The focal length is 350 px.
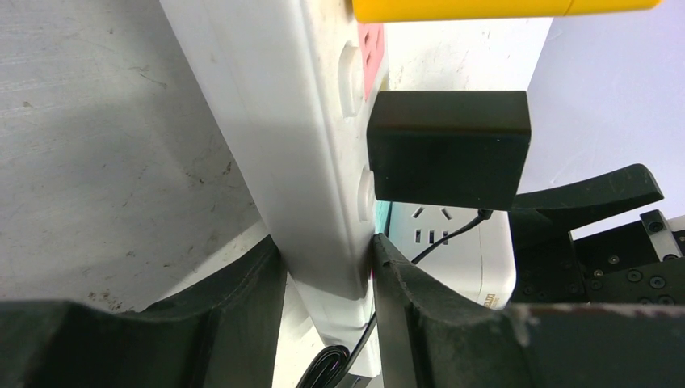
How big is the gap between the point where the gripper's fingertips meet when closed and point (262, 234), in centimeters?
3.7

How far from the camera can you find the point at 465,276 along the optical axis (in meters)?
0.152

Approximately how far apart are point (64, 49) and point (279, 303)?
0.095 meters

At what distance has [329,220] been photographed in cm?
10.3

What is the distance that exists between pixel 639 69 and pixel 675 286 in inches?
23.10

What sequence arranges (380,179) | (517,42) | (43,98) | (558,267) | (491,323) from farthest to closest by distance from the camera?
(517,42)
(558,267)
(380,179)
(43,98)
(491,323)

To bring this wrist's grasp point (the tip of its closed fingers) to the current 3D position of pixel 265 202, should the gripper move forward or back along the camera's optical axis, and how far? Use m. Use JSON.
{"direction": "back", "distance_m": 0.044}

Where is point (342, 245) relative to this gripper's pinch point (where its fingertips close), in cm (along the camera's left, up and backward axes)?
(-0.6, 0.2, 3.7)

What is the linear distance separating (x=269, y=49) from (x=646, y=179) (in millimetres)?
215

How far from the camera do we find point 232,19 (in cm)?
6.4

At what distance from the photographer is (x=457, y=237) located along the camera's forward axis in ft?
0.537

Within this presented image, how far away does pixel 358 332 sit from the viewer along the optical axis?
6.50 inches

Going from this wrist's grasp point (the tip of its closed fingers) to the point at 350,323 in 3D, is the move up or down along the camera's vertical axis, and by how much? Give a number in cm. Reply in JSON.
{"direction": "down", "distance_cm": 4.0}

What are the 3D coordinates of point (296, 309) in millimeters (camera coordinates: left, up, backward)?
(28, -72, -227)

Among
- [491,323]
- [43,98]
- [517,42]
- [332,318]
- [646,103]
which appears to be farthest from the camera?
[646,103]

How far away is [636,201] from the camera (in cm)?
18.5

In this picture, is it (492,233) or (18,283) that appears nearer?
(18,283)

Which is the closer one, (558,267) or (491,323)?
(491,323)

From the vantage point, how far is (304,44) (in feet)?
0.212

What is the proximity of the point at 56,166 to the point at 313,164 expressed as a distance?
0.214 feet

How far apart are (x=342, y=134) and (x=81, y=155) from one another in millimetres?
69

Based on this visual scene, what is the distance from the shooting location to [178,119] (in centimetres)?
10.9

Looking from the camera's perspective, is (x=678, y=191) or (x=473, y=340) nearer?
(x=473, y=340)

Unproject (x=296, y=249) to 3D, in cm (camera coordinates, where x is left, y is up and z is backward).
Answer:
(1.5, -1.8, -12.1)

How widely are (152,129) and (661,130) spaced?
77.9 centimetres

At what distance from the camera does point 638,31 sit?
1.822ft

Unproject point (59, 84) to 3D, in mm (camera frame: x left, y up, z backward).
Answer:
(66, 27, -81)
